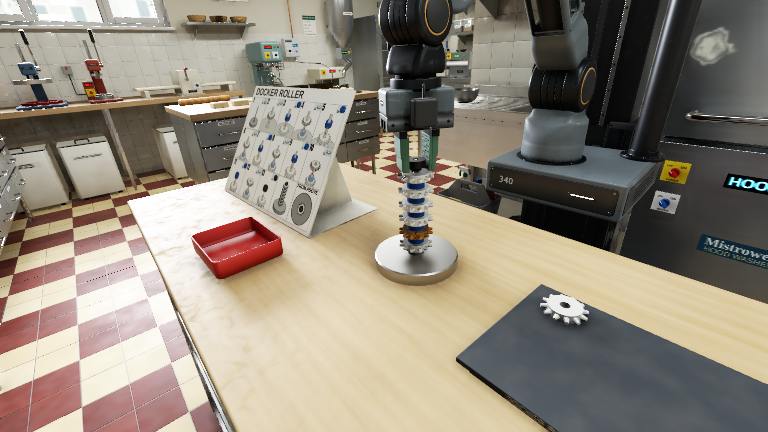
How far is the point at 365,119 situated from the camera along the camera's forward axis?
3338mm

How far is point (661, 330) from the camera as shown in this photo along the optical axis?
423 mm

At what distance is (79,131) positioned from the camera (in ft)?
12.19

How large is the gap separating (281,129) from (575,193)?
2.208 ft

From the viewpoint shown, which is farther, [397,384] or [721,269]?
[721,269]

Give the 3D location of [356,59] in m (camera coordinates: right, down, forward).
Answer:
(-0.442, -2.518, 5.495)

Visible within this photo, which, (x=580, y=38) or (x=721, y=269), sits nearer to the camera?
(x=580, y=38)

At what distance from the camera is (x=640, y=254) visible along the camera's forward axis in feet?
4.28

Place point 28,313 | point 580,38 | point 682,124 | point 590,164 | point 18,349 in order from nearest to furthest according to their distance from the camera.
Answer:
point 580,38
point 590,164
point 682,124
point 18,349
point 28,313

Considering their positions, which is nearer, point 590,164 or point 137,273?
point 590,164

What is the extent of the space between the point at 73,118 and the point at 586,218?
484.6cm

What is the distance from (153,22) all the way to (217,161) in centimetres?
278.5

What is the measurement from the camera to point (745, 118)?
940 mm

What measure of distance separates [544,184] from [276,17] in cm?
506.7

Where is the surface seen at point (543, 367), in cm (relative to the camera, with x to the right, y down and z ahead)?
(17.3, 16.5, 37.1)

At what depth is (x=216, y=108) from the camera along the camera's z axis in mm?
2422

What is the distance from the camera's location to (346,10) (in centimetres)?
486.6

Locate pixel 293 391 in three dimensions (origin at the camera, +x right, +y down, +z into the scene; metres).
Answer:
(-0.097, 0.188, 0.367)

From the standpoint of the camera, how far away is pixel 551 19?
0.65m

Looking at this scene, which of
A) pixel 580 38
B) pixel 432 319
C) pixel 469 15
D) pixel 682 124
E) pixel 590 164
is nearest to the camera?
pixel 432 319

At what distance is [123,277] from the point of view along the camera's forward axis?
6.902ft

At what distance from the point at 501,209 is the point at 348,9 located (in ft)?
13.45

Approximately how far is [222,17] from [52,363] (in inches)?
157.03
